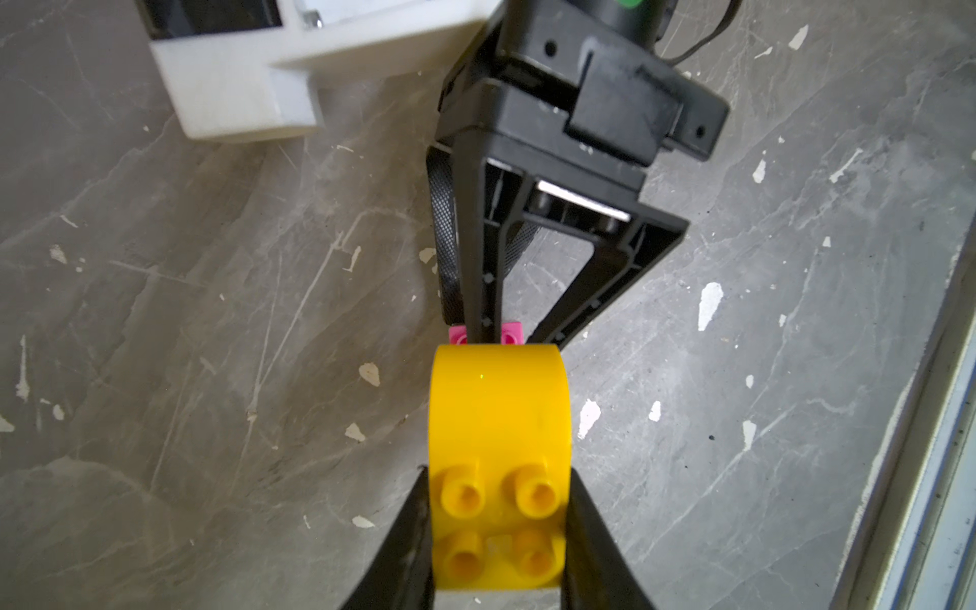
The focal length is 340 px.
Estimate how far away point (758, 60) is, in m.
0.198
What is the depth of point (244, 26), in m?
0.089
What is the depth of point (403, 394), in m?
0.181
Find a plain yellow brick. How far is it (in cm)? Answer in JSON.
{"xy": [499, 412], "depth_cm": 7.4}
